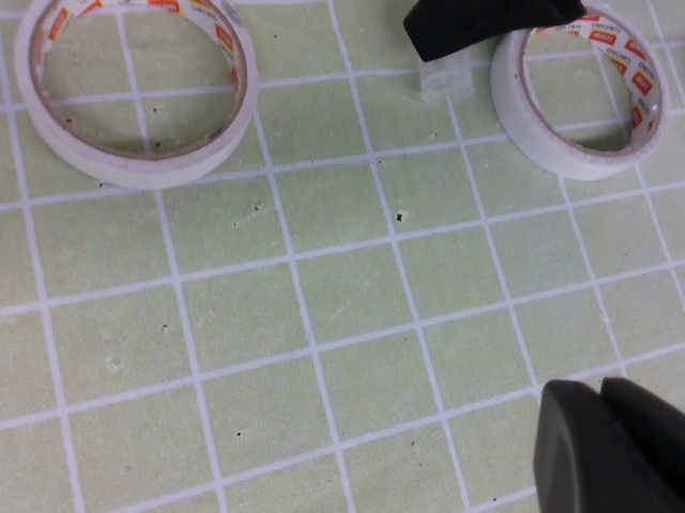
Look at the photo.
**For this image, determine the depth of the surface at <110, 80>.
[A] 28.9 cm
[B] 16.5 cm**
A

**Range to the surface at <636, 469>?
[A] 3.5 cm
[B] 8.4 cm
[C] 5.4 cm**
B

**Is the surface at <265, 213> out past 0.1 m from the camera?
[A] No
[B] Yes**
B

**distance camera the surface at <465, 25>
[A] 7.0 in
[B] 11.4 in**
B

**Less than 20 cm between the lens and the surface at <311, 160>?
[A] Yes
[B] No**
B

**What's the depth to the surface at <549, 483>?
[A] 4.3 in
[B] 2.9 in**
A

